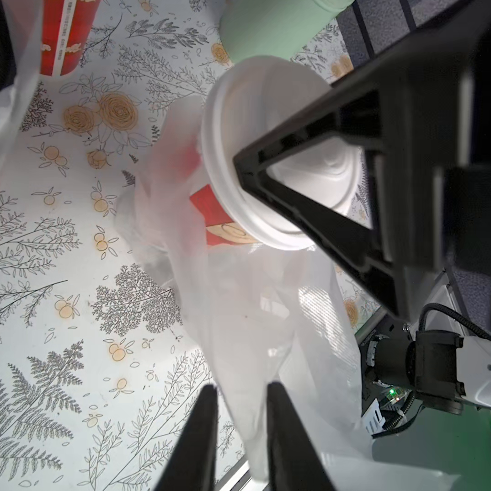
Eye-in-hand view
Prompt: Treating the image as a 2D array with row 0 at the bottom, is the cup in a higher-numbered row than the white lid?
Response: yes

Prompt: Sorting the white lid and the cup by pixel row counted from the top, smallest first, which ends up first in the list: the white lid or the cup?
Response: the cup

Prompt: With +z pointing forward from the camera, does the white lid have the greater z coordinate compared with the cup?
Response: no

